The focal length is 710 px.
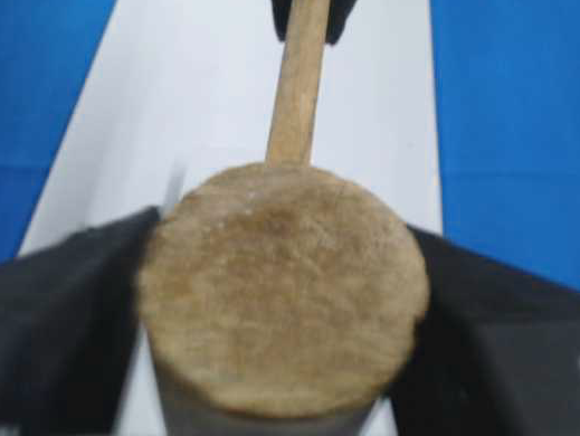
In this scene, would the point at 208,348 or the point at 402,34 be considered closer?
the point at 208,348

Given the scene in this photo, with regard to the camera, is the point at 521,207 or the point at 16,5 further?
the point at 16,5

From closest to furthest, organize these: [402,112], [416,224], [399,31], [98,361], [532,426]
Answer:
1. [532,426]
2. [98,361]
3. [416,224]
4. [402,112]
5. [399,31]

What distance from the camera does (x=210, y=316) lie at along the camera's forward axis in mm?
94

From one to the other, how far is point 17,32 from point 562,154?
374 mm

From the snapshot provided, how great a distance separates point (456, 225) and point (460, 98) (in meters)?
0.097

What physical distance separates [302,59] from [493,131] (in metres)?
0.270

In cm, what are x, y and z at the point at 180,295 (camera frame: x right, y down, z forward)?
(-1.5, 1.0, 9.6)

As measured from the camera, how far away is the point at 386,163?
40.3 cm

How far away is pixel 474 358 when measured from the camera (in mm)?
95

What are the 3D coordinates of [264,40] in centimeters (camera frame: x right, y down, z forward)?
(-1.7, -11.9, 47.4)

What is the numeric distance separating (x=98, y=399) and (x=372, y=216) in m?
0.061

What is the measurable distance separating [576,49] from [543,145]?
0.299 feet

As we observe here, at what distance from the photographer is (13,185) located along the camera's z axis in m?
0.412

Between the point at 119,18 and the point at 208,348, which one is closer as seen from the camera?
the point at 208,348

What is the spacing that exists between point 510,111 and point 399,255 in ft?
1.177

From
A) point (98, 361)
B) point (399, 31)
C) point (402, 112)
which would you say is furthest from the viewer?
point (399, 31)

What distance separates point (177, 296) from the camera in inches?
3.76

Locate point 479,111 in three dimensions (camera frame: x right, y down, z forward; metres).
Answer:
(0.114, -0.064, 0.433)

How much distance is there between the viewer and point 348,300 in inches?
3.76

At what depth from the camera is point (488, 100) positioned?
0.438 m

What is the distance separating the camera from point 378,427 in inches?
12.22

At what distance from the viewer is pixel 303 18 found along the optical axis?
7.49 inches
